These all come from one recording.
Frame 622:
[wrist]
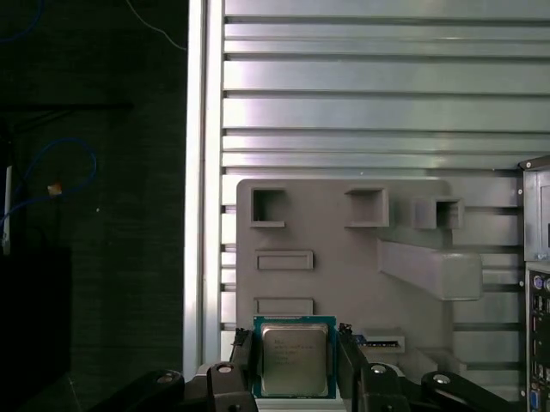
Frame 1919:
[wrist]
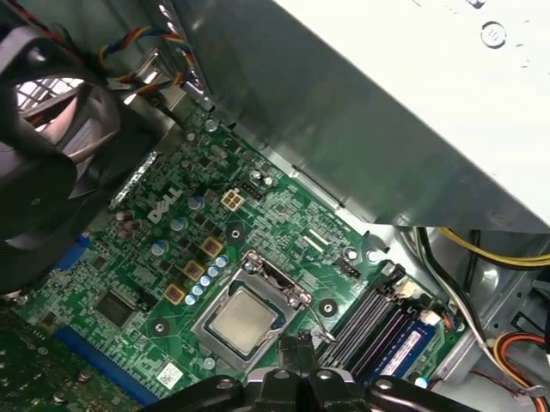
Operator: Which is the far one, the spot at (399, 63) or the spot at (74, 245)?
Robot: The spot at (74, 245)
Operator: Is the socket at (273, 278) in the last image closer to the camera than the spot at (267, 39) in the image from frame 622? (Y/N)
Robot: Y
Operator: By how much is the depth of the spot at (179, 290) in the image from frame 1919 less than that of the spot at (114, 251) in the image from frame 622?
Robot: 98.5 cm
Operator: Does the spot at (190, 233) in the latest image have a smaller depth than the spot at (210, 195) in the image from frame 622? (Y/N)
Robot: Y
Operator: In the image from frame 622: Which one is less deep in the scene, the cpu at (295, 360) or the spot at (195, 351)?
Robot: The cpu at (295, 360)
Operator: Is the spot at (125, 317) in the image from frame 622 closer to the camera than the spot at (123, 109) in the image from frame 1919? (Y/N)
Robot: N
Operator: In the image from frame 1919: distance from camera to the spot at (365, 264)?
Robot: Roughly 21.9 cm
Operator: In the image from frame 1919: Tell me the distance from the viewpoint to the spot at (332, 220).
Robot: Roughly 22.0 cm
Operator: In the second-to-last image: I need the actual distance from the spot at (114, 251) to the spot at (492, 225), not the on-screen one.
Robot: Roughly 116.3 cm
